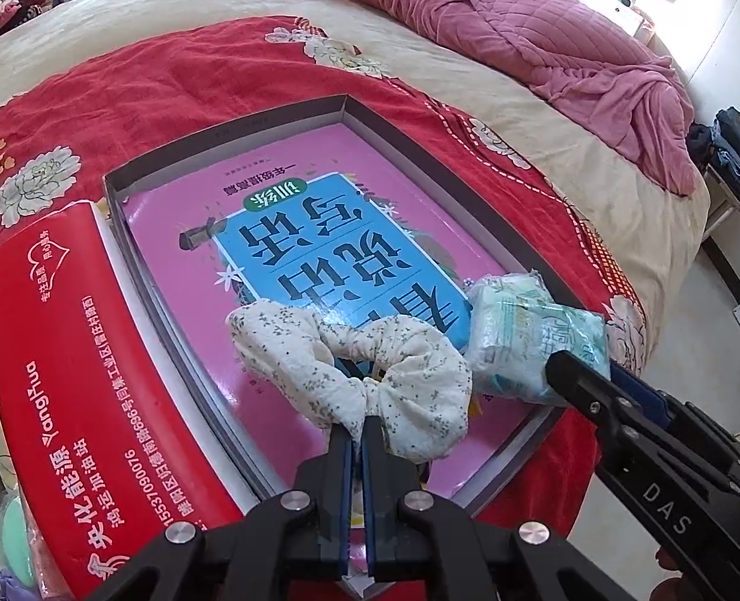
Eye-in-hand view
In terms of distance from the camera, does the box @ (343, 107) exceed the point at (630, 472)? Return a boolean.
true
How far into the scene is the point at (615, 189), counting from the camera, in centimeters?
Its depth is about 40.8 centimeters.
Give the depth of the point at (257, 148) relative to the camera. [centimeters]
It's 27.8 centimeters away.
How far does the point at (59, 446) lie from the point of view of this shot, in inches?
Depth: 3.1 inches.
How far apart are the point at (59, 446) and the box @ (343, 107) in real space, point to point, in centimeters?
It's about 33.4 centimeters.
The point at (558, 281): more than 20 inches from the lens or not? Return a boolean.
false
